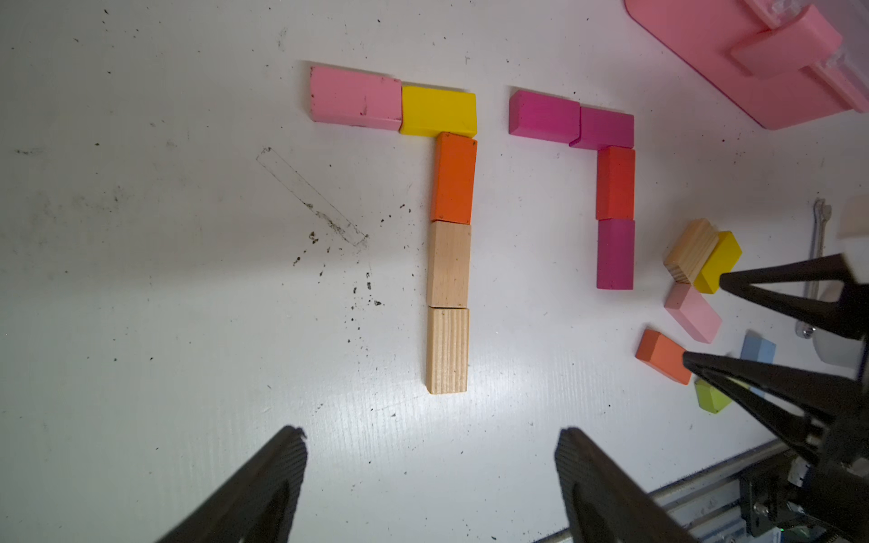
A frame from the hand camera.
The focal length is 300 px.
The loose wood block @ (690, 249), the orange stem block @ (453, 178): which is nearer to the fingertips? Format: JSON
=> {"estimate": "orange stem block"}
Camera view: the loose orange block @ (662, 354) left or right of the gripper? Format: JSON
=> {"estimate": "right"}
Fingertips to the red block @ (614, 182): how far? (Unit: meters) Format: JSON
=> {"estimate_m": 0.267}
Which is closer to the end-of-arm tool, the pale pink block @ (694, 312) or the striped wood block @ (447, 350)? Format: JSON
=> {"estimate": "striped wood block"}
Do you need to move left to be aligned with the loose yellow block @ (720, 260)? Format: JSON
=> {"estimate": false}
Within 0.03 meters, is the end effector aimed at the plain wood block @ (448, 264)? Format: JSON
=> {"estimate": true}
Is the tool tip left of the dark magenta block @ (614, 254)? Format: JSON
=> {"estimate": true}
